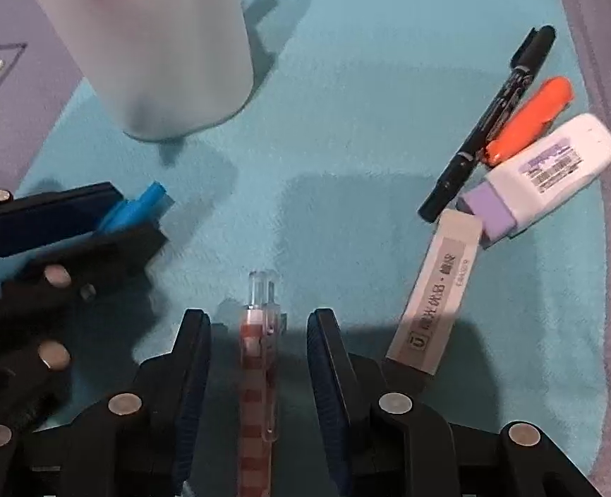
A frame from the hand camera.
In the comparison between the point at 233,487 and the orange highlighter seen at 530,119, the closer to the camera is the point at 233,487.
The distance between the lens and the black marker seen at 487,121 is 0.161 metres.
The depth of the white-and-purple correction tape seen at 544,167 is 0.141 metres.
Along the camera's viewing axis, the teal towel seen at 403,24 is 0.191 metres out.
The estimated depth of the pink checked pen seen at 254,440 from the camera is 0.117 metres.
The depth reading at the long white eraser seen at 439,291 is 0.131 metres.
